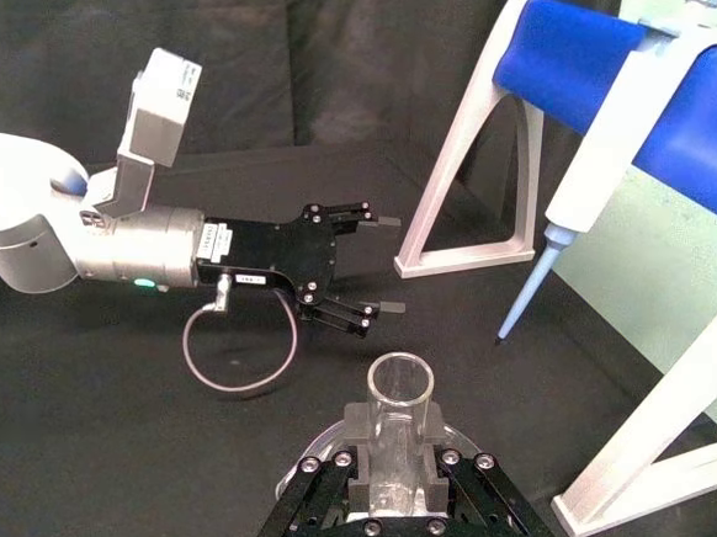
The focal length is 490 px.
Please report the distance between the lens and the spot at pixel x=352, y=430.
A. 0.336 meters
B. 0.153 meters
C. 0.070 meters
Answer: B
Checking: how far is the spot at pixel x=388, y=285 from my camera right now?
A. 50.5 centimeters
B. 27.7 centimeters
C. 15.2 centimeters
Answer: A
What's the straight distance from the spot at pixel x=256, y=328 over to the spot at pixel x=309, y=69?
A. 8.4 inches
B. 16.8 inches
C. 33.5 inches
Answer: B
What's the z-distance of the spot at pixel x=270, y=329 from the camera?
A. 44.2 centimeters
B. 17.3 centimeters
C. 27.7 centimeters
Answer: A
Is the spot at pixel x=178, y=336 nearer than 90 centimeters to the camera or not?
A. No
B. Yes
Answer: B
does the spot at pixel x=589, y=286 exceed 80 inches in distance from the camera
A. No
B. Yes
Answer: A
